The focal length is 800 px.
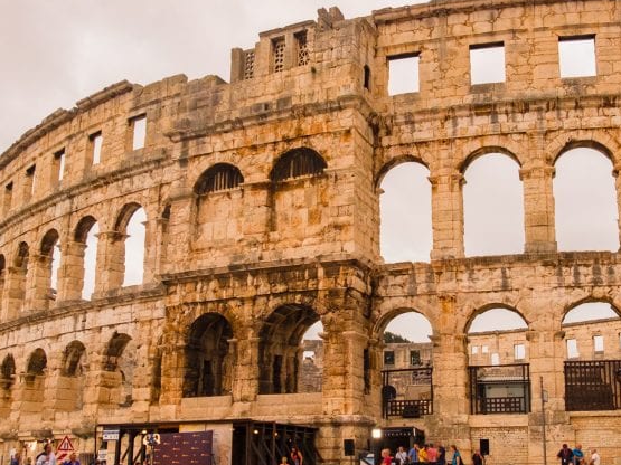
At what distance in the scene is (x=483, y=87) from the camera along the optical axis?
2700cm

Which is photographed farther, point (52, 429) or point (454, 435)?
point (52, 429)

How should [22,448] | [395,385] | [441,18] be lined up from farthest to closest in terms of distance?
[395,385] > [22,448] > [441,18]

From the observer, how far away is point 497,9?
1077 inches

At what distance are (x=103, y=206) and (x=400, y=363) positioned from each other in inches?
941

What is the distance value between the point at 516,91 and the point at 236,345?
1250 centimetres

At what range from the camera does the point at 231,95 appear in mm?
28216

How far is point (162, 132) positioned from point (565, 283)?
16025 millimetres

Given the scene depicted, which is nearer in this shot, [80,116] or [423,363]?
[80,116]

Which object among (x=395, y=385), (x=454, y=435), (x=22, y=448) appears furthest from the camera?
(x=395, y=385)

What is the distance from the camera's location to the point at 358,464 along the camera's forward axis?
2217 cm

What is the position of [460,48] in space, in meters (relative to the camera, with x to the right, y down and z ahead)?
(5.20, -6.38, 27.51)

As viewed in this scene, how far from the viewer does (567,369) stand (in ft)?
79.5

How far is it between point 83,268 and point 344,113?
14999 mm

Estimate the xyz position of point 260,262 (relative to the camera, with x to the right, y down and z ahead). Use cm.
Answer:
(-157, 94, 2542)

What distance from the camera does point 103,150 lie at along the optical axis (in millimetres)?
34175

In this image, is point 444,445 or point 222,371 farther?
point 222,371

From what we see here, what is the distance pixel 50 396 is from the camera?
32775 millimetres

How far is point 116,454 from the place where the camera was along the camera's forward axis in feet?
75.1

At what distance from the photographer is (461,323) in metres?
24.7

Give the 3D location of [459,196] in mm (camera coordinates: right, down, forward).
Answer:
(4923, -1202, 26150)

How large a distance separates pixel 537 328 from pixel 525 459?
4.01m

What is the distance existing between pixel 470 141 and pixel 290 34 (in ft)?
23.8
